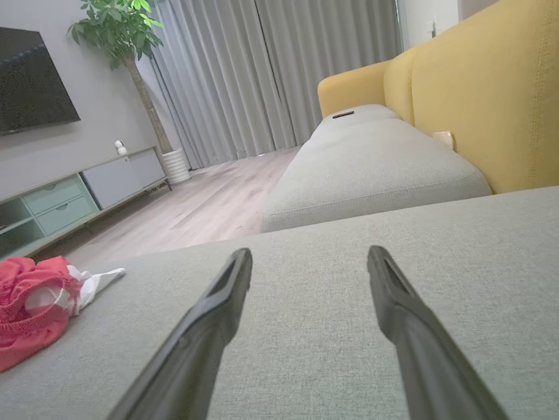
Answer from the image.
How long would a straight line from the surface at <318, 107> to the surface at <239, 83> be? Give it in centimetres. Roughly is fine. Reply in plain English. Straight-line distance, the surface at <318, 107> to the surface at <239, 83>: 104 cm.
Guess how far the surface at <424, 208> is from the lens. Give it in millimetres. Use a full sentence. The range from the camera to the surface at <424, 208> is 424 mm.
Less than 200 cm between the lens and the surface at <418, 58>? yes
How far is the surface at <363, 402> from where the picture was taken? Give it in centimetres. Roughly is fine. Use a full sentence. From the lens, the surface at <363, 402> is about 18 cm away.
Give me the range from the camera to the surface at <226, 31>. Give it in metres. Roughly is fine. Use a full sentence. Relative to the camera, the surface at <226, 31> sits at a depth of 3.60 m.
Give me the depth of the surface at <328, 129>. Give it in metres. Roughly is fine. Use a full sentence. The surface at <328, 129> sits 1.64 m from the camera.
